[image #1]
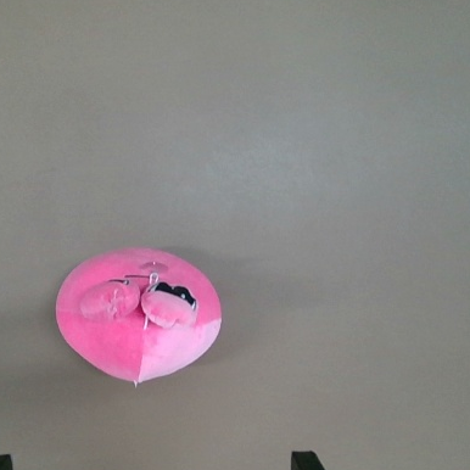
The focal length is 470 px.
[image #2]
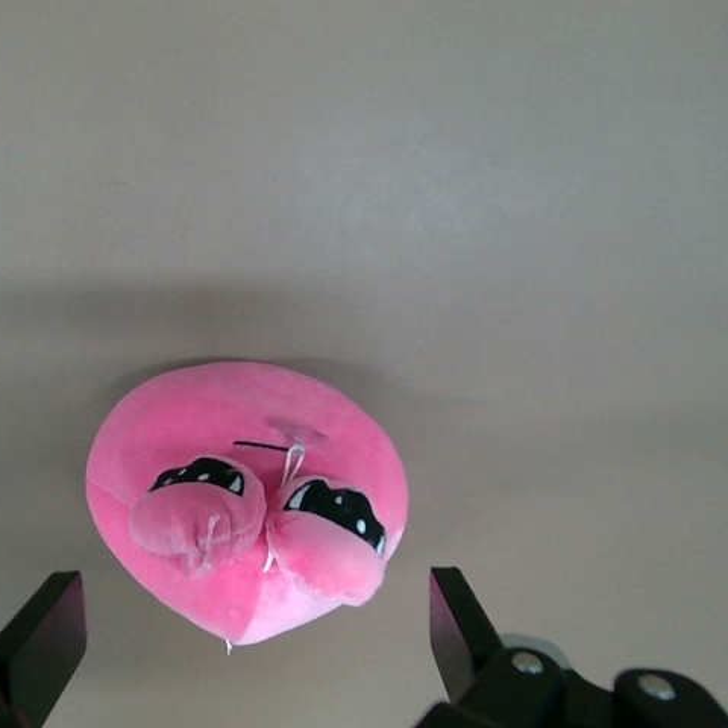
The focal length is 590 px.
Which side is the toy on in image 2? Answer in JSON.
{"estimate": "left"}
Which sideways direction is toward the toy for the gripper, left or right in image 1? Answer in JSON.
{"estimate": "left"}
